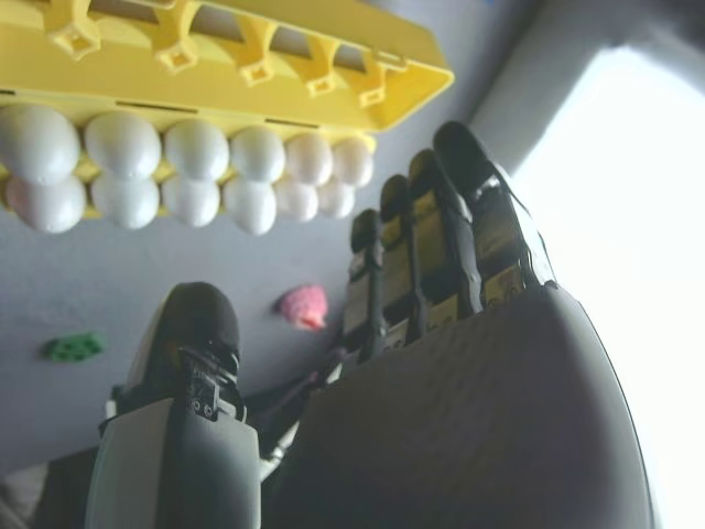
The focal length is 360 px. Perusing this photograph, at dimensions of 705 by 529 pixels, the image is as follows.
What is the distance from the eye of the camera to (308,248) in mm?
495

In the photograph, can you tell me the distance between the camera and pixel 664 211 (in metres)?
0.343

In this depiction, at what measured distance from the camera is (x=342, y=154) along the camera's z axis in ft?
1.070

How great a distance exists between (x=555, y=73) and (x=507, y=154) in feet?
0.296

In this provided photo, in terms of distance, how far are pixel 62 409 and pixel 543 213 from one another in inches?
28.15

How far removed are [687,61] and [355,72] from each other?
264 mm

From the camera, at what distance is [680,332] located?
0.377 metres

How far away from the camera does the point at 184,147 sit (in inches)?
9.54

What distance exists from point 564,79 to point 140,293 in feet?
1.620

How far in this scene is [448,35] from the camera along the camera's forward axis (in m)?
0.340

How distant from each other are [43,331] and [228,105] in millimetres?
334

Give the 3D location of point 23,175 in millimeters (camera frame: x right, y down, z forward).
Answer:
(-198, -59, 198)

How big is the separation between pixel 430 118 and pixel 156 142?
0.285m

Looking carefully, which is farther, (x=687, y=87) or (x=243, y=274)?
(x=243, y=274)

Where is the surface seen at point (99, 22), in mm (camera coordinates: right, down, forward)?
(-149, -139, 189)

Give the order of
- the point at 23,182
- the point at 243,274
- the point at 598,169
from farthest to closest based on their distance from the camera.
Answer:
1. the point at 243,274
2. the point at 598,169
3. the point at 23,182

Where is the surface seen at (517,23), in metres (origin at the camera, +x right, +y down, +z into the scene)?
(0.143, -0.263, 0.366)

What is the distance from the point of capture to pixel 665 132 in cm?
31.5

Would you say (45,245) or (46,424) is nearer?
(45,245)

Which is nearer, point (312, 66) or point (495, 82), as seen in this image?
point (312, 66)

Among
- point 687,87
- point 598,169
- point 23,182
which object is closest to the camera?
point 23,182

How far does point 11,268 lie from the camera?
30.1cm

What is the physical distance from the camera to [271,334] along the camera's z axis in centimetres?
65.2
